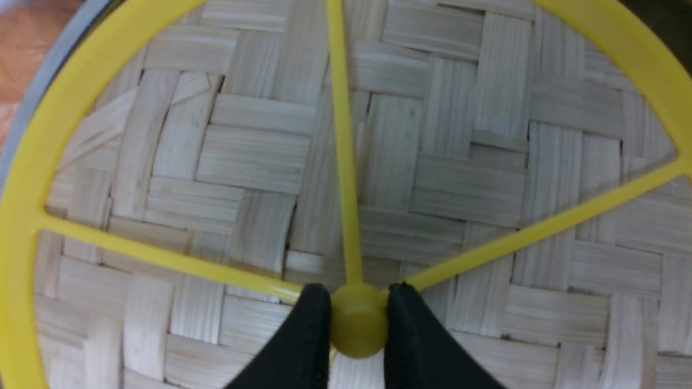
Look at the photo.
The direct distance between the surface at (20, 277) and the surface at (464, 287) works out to 11 centimeters.
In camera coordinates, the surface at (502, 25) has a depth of 12 centimeters.
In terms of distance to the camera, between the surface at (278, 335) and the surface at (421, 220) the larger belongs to the surface at (421, 220).
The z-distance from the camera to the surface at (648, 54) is 12 centimeters.
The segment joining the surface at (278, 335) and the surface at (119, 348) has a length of 5 centimeters.
